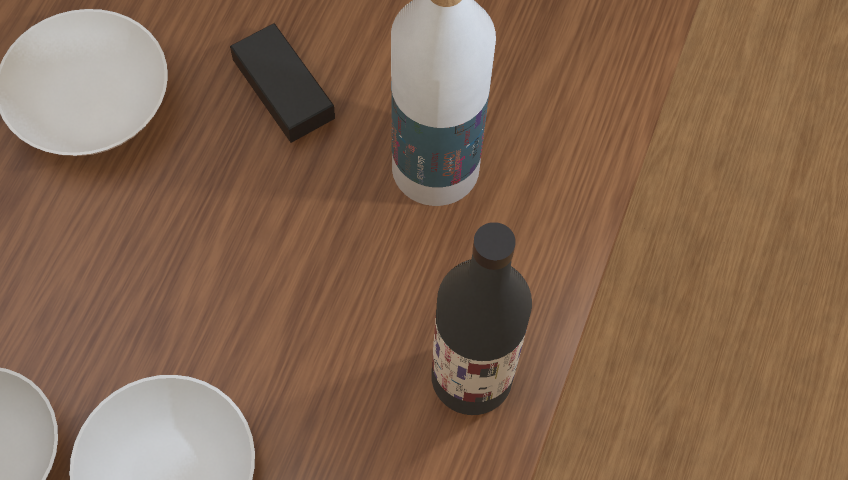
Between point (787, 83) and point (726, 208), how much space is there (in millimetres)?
283

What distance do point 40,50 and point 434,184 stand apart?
0.432 metres

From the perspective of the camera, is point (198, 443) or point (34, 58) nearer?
point (198, 443)

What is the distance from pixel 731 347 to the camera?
2055mm

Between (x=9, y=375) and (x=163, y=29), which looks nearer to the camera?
(x=9, y=375)

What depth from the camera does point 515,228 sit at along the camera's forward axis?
1.246 metres

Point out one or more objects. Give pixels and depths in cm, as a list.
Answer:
- bowl (82,82): 130.1 cm
- block (282,82): 127.6 cm

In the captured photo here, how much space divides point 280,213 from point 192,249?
0.092 m

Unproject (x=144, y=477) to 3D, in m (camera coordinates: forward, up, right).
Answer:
(1.132, -0.212, -0.249)

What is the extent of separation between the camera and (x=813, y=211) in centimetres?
216.1

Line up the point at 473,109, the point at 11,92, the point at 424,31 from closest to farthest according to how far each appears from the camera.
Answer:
1. the point at 424,31
2. the point at 473,109
3. the point at 11,92

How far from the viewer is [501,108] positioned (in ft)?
4.274

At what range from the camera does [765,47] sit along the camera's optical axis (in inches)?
90.47

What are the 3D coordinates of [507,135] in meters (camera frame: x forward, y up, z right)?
(1.290, 0.106, 0.085)

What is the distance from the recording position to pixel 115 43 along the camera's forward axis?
130.6 centimetres

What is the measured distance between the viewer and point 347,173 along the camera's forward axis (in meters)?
1.268

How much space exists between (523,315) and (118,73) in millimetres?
550

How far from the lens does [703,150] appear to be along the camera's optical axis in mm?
2207
